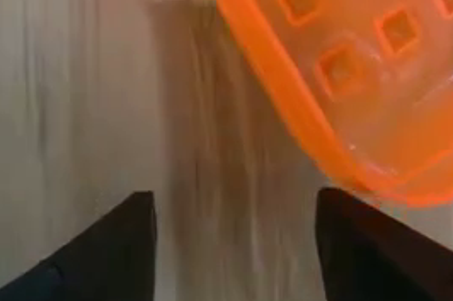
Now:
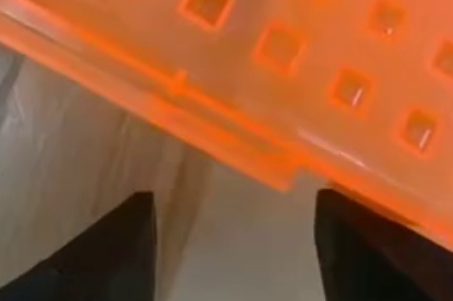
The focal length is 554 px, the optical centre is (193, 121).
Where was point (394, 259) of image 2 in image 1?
on the gripper
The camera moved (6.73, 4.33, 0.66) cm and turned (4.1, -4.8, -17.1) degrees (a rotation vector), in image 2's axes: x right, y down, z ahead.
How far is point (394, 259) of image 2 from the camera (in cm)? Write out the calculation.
Match in image 1: it moves with the camera, so can't triangulate
Depth by eye ≈ 7.5 cm
